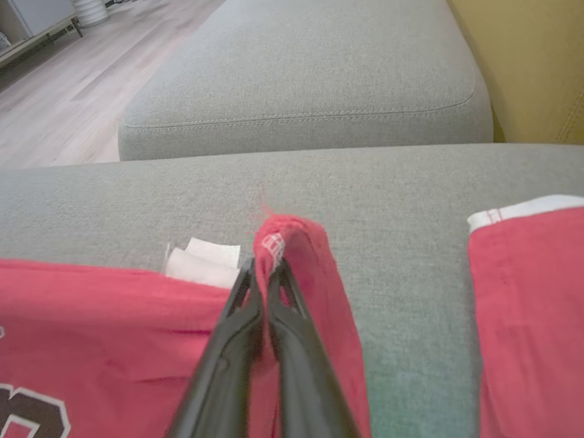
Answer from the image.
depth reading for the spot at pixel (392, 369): 5.9 inches
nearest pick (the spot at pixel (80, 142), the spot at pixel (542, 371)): the spot at pixel (542, 371)
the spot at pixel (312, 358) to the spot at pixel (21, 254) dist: 10.9 inches
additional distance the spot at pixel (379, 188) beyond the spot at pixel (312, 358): 7.3 inches
